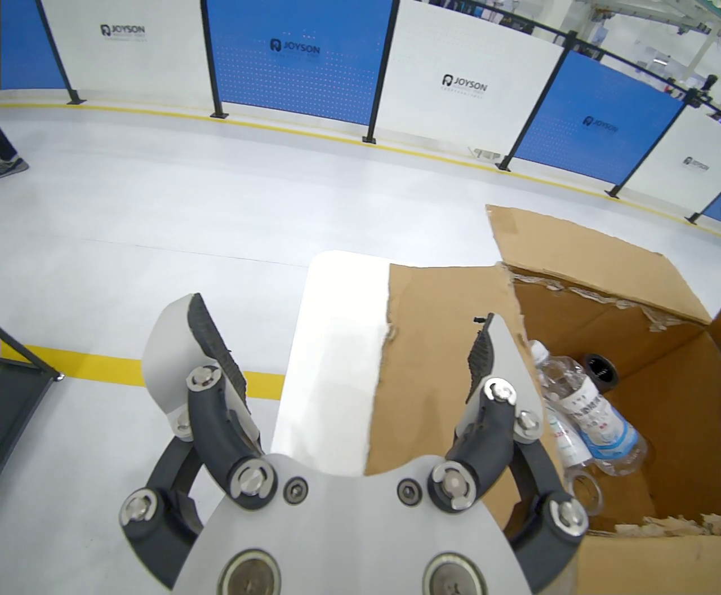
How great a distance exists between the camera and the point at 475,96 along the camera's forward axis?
2262mm

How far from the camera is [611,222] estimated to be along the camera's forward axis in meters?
2.483

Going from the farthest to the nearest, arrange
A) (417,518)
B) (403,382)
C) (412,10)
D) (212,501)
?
(412,10), (212,501), (403,382), (417,518)

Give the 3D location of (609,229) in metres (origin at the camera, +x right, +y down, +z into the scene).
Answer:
(2.437, -0.694, 2.369)

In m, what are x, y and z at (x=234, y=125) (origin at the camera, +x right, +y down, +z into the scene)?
(-1.002, -1.557, 2.281)

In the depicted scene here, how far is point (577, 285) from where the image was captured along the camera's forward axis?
289mm

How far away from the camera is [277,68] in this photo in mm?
2142

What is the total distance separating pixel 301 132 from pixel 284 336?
2171 mm

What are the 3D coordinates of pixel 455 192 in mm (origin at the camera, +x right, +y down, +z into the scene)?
(890, -933, 2230)

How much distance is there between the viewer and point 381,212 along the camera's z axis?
1.810m

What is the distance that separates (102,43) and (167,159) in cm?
139.1

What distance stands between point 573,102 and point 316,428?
341.9cm

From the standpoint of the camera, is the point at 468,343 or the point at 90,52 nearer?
the point at 468,343

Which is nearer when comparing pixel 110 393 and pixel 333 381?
pixel 333 381

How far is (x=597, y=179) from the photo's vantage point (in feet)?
8.998

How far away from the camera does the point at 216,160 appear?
185.3cm

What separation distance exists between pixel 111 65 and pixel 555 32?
12.006 ft

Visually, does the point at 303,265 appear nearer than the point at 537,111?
Yes

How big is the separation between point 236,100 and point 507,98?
241.0 cm

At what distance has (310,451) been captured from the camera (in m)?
0.281

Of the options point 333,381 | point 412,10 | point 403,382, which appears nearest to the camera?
point 403,382

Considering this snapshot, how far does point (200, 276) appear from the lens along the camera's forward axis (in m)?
1.209

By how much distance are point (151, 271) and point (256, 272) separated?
46.2 centimetres
